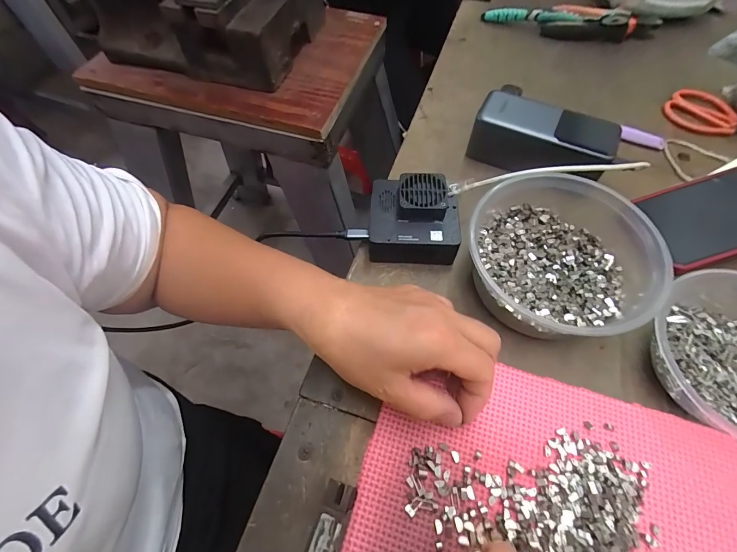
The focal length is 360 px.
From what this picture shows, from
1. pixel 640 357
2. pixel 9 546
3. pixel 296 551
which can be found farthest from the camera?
pixel 640 357

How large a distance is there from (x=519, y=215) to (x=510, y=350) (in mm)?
116

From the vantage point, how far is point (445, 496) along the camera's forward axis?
0.220 metres

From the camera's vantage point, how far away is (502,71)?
18.21 inches

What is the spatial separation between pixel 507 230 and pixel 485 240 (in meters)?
0.023

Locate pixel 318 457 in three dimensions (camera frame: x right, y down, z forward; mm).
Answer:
(-35, 127, 248)

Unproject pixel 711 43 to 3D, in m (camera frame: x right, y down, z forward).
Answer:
(0.469, -0.318, 0.485)

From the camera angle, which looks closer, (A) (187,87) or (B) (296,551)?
(B) (296,551)

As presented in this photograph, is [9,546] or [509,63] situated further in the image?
[509,63]

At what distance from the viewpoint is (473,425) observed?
0.242m

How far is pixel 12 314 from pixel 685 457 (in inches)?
15.61

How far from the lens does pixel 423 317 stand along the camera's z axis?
0.210 metres

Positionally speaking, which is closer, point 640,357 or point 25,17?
point 640,357

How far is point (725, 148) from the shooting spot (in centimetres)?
38.9

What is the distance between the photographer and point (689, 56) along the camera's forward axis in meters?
0.475

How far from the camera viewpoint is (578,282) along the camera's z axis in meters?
0.290

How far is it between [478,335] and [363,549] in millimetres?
145

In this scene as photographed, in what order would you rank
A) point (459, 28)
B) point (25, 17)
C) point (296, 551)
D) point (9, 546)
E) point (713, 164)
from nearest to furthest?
point (9, 546), point (296, 551), point (713, 164), point (459, 28), point (25, 17)

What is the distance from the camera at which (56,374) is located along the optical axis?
18.9 centimetres

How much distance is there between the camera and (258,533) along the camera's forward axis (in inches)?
8.87

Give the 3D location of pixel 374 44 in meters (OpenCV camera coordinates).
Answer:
(0.009, -0.375, 0.576)

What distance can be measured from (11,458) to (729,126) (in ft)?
2.211
